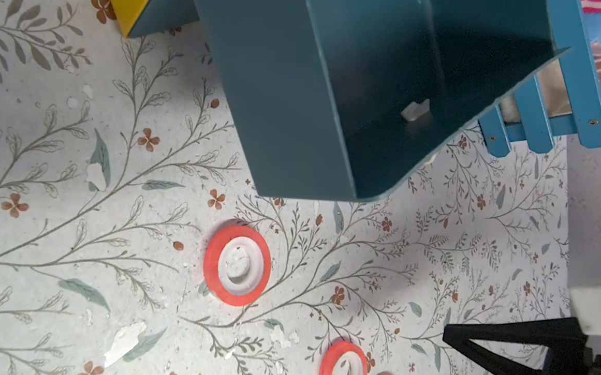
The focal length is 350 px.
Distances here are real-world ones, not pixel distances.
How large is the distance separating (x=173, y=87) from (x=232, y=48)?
0.317 feet

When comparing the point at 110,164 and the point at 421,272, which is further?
the point at 421,272

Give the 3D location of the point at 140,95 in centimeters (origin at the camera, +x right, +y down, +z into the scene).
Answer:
(-10.3, -5.5, 20.7)

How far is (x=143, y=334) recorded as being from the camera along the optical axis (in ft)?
0.661

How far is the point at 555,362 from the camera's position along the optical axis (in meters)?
0.290

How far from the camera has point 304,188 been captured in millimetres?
150

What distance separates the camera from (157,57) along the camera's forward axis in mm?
216

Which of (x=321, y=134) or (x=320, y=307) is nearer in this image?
(x=321, y=134)

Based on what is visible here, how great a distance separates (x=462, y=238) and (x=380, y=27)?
297 millimetres

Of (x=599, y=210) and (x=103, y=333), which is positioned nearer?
(x=103, y=333)

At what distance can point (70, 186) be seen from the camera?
17.6 centimetres

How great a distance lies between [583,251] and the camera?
0.719 metres

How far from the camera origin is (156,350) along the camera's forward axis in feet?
0.679

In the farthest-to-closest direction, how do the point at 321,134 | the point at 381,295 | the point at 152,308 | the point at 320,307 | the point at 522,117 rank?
the point at 522,117 > the point at 381,295 > the point at 320,307 > the point at 152,308 > the point at 321,134

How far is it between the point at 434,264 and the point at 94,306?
13.69 inches

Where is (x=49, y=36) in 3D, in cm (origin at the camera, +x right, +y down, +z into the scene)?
(-14.1, -8.2, 17.2)

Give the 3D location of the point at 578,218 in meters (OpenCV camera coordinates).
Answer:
(0.442, 0.052, 0.725)

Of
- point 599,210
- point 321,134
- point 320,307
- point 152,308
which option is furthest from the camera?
point 599,210

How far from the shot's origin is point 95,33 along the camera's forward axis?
0.190 meters

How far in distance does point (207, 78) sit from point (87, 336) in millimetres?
178

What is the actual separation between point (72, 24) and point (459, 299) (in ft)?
1.512

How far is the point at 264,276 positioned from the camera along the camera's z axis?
0.268 meters

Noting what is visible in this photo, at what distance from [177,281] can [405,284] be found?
0.247 metres
